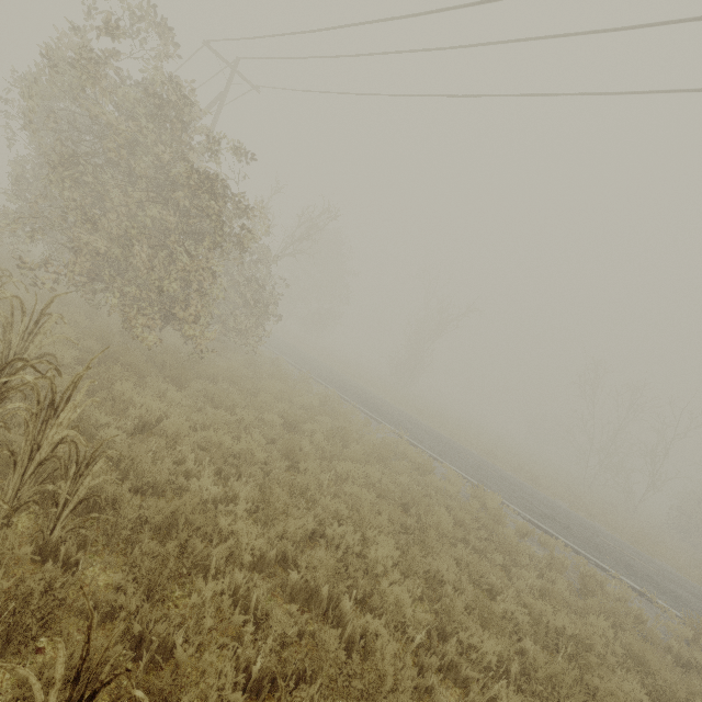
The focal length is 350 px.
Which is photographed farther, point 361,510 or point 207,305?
point 207,305

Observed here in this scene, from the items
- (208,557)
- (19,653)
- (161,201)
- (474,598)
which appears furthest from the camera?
(161,201)

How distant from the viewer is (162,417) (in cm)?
649

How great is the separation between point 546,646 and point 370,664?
4.18m

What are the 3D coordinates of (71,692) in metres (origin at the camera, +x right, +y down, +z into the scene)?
(-1.28, 1.57, 1.62)

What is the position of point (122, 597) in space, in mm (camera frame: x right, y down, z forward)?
(-1850, 1992, 2840)

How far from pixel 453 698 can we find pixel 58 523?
454 centimetres

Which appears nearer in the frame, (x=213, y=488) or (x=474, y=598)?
(x=213, y=488)

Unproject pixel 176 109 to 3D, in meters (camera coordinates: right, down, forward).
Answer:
(-4.21, -5.81, 8.44)

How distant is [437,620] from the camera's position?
4.73m

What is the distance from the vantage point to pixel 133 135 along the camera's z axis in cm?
853

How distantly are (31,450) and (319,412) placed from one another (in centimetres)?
876

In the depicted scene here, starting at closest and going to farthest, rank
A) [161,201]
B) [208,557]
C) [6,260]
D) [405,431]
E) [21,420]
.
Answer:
[208,557] → [21,420] → [161,201] → [6,260] → [405,431]

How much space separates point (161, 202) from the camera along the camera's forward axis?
880cm

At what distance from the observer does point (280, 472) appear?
653 cm

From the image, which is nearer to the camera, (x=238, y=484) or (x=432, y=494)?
(x=238, y=484)

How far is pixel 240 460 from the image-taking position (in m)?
6.27

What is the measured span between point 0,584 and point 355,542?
381 centimetres

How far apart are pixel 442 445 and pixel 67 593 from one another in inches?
601

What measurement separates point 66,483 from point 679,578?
63.8 feet

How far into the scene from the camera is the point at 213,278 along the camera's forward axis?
29.7 feet

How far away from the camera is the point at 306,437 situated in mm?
8586

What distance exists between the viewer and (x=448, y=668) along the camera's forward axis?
4.18m
